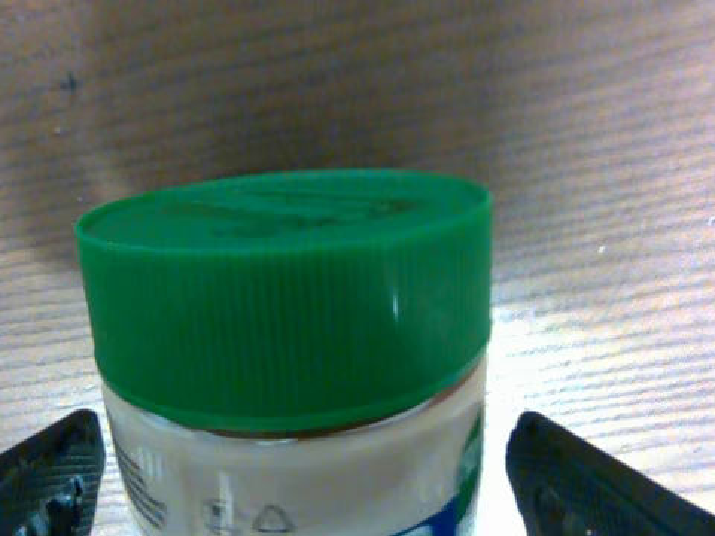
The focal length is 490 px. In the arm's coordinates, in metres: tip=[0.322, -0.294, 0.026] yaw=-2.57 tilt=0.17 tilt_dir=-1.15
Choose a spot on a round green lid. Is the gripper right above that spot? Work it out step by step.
Round green lid: at (289, 285)
Spot straight below the gripper: (294, 360)
Offset right in the image: about -0.001 m
Offset up in the image: about 0.039 m
Image right, in the arm's axes = (cos(yaw), sin(yaw)) = (cos(-2.57), sin(-2.57)) = (-0.841, -0.541)
Image up, in the arm's axes = (-sin(yaw), cos(yaw)) = (0.541, -0.841)
Move = offset right * image right + offset up * image up = -0.001 * (-0.841, -0.541) + 0.039 * (0.541, -0.841) = (0.022, -0.032) m
New position = tip + move = (0.322, -0.294) + (0.022, -0.032) = (0.344, -0.326) m
Length of the move = sqrt(0.022^2 + (-0.032)^2) = 0.039 m
Lined up (within 0.02 m)? 0.039 >= 0.02, so no
